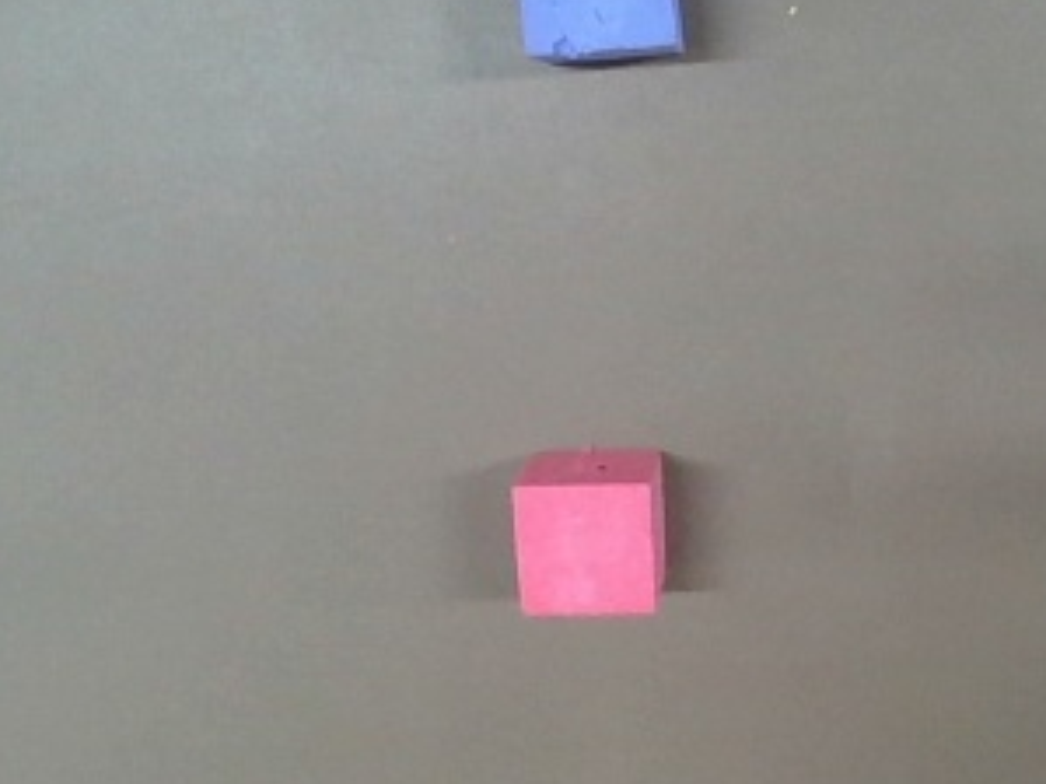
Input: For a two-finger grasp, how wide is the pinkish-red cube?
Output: About 6.3 cm
